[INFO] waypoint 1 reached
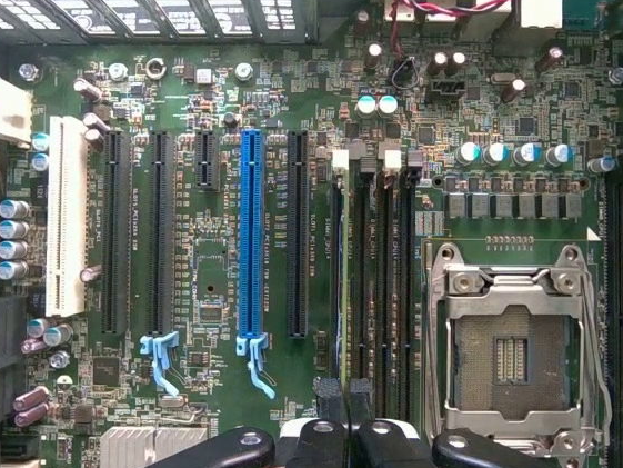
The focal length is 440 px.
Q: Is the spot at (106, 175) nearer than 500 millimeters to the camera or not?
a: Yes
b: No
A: a
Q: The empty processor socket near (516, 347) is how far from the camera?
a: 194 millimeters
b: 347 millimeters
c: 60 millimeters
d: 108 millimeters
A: a
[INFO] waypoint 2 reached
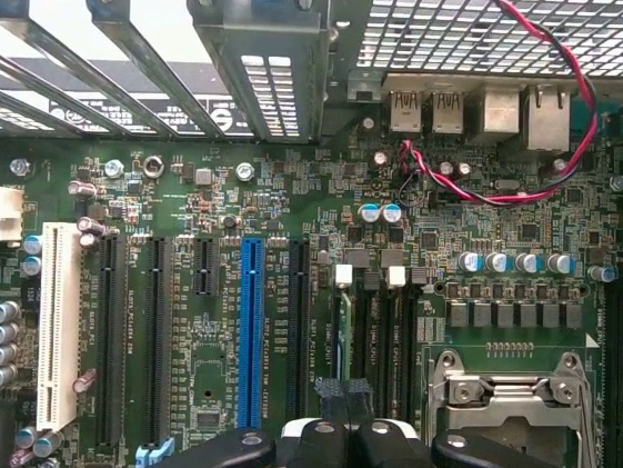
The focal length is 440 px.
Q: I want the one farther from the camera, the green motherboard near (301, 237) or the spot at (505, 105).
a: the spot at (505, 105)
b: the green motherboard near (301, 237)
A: b
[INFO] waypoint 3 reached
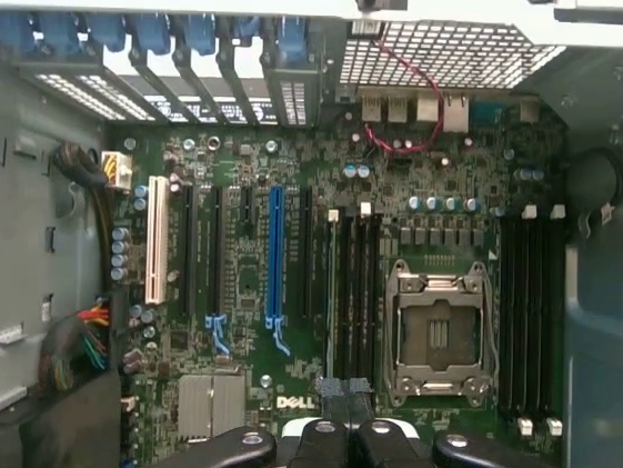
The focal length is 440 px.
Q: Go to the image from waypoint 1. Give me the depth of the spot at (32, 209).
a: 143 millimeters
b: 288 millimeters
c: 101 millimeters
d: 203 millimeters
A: d
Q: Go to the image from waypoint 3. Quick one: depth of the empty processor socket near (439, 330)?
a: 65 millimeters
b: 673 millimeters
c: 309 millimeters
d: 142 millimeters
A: c
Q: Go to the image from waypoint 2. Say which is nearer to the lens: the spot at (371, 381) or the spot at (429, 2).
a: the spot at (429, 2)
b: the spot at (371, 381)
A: a
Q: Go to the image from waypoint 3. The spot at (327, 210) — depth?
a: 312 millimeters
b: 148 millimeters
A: a
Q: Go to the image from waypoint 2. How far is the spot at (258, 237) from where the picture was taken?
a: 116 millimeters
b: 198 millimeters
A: b
